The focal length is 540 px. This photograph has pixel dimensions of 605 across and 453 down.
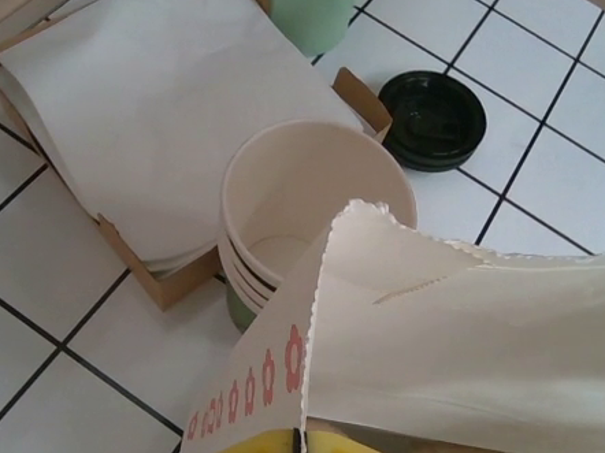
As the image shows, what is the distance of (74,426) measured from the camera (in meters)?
0.322

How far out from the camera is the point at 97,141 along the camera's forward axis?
35.8 centimetres

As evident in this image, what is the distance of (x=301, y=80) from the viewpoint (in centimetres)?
42.1

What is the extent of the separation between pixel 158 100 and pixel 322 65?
16.5 cm

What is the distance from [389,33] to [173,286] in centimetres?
33.0

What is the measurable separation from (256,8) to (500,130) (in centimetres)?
23.7

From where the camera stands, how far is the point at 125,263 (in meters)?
0.371

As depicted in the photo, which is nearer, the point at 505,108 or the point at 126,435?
the point at 126,435

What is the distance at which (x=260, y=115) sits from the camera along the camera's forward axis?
0.402 metres

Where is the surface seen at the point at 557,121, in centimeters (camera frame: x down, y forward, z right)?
(-9.8, 51.2, 23.7)

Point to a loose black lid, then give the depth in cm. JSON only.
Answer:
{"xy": [433, 115], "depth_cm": 45.8}

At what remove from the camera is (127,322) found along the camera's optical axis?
356 millimetres

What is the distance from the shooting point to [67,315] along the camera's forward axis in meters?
0.351

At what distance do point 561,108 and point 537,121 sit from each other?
1.36 inches

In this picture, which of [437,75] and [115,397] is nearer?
[115,397]

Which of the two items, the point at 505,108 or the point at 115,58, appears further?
the point at 505,108

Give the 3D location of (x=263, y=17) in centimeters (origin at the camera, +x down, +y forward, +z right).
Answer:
(-16.7, 44.4, -3.1)

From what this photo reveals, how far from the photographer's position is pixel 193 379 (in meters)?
0.348
